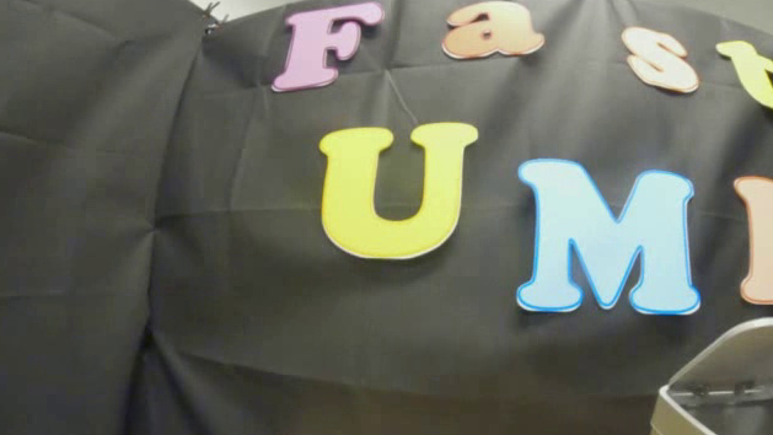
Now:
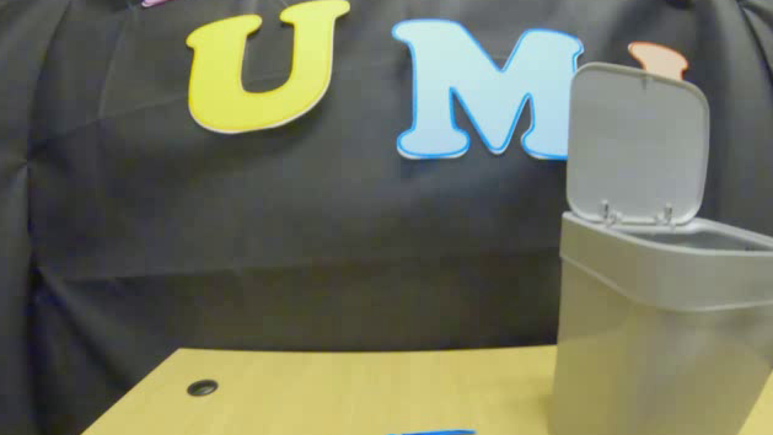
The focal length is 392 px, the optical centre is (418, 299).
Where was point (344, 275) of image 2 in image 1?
[451, 403]
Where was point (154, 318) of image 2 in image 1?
[260, 405]
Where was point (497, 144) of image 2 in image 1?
[607, 299]
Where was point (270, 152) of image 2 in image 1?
[397, 280]
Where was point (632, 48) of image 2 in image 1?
[737, 184]
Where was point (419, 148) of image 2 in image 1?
[537, 301]
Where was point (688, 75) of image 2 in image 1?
out of view
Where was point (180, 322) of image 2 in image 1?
[285, 414]
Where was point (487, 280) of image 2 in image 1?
[580, 420]
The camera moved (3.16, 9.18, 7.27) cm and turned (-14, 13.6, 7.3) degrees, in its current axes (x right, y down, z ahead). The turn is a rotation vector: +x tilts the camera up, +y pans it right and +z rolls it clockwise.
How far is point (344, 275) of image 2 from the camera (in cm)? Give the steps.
Same point in image 1: (451, 403)
Lens distortion: too large to triangulate
Estimated depth ≈ 67.4 cm
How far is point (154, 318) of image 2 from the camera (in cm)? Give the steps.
Same point in image 1: (260, 405)
Lens distortion: too large to triangulate
Estimated depth ≈ 68.0 cm
